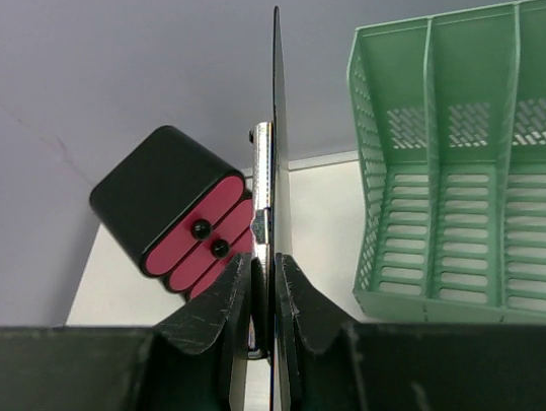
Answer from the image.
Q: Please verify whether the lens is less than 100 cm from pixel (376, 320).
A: yes
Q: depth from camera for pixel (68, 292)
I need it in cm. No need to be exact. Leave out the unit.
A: 79
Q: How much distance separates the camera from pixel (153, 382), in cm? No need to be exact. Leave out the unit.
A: 4
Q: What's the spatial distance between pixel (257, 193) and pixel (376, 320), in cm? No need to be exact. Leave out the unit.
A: 47
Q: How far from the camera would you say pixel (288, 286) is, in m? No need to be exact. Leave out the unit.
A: 0.11
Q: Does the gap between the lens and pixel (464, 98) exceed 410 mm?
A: yes
